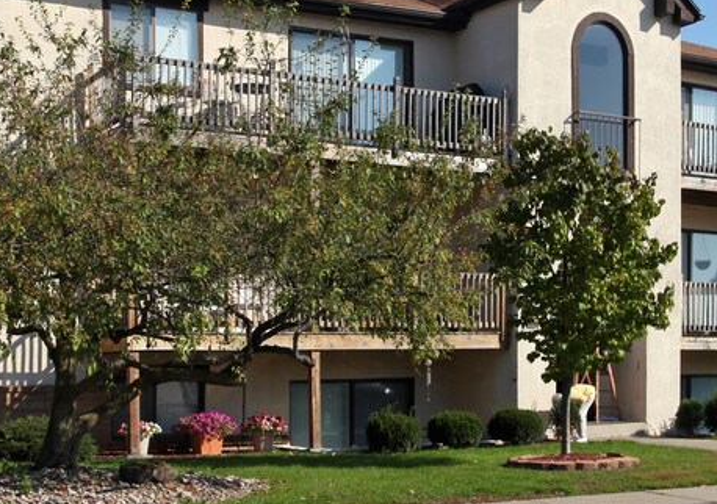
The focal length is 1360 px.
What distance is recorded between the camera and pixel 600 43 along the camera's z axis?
23.7m

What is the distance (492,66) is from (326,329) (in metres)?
6.79

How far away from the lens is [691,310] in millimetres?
24552

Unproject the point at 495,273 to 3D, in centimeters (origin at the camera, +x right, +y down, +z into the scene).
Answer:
(182, 27, 1812)

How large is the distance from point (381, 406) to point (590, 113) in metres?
6.16

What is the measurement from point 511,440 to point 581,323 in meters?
4.45

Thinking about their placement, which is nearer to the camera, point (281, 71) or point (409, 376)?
point (281, 71)

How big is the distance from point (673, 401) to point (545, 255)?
7.75m

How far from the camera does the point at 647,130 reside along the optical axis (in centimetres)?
2396

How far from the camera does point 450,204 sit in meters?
15.1

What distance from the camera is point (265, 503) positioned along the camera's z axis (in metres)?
13.3

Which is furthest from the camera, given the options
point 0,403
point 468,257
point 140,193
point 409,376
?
point 409,376

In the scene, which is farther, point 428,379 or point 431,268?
point 428,379

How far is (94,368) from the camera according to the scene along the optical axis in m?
13.8

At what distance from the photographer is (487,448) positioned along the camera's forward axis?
20587 millimetres

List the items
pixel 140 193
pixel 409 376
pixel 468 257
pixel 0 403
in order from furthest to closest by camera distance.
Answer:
pixel 409 376, pixel 0 403, pixel 468 257, pixel 140 193

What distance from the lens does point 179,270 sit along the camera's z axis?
13.5 meters

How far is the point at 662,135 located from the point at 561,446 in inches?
289

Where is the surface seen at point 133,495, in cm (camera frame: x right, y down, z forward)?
(-218, 236, 1336)

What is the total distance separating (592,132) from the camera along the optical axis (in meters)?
23.3

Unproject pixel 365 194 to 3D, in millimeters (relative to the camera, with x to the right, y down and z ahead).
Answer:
(74, -609, 14371)

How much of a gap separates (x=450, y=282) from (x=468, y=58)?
956cm

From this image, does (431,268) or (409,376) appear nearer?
(431,268)
